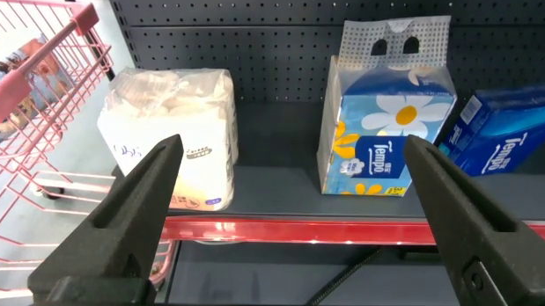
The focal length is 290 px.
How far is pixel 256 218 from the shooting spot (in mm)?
454

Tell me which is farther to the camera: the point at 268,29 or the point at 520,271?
the point at 268,29

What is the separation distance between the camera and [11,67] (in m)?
0.446

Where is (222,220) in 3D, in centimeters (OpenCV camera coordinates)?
(-7.8, 10.6, 45.3)

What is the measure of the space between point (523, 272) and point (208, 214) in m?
0.418

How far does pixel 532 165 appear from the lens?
0.525 metres

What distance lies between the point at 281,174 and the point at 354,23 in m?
0.271

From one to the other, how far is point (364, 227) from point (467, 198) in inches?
15.10

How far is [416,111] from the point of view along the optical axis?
350 millimetres

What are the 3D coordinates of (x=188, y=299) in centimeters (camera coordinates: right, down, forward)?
(-21.7, 38.2, 74.8)

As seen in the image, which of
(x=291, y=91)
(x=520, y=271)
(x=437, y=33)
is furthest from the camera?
(x=291, y=91)

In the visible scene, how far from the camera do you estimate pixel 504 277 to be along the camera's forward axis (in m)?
0.068

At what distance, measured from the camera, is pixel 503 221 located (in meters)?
0.082

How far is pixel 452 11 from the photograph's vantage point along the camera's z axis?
505 mm

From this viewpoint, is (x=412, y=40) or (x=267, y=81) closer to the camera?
(x=412, y=40)

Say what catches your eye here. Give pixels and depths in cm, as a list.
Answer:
- dark blue box (504, 141): 43.8 cm

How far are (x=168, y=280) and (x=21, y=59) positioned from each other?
1.981 ft

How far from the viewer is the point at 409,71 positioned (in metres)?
0.353
